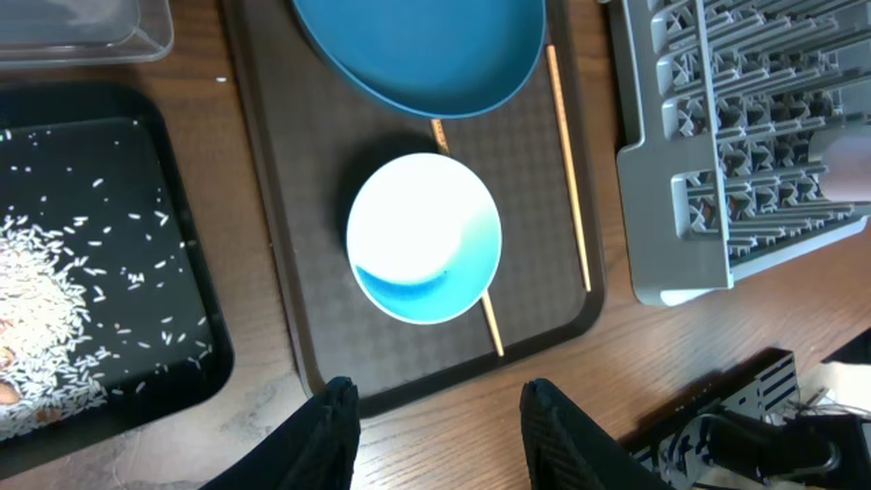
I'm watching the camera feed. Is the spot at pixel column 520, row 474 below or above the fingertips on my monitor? Below.
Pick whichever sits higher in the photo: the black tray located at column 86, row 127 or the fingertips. The black tray located at column 86, row 127.
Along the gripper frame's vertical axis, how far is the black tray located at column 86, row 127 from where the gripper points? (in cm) 2.1 cm up.
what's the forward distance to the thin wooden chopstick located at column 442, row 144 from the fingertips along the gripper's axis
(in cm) 29.9 cm.
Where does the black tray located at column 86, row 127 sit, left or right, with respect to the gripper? Left.
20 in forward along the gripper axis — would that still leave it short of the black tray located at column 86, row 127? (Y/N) N.
